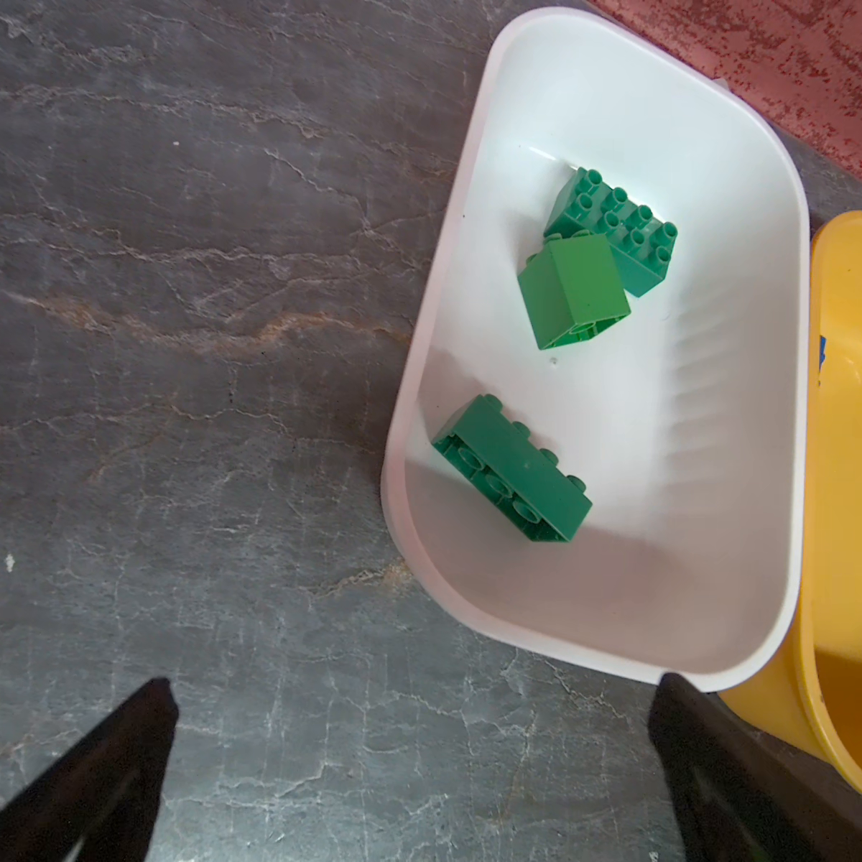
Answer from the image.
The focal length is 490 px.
For the fingertips to be even with the shallow white plastic tub located at <661, 559>, the arm must advance 11.0 centimetres.
Compared with the jaws, the shallow white plastic tub located at <661, 559> is off to the right.
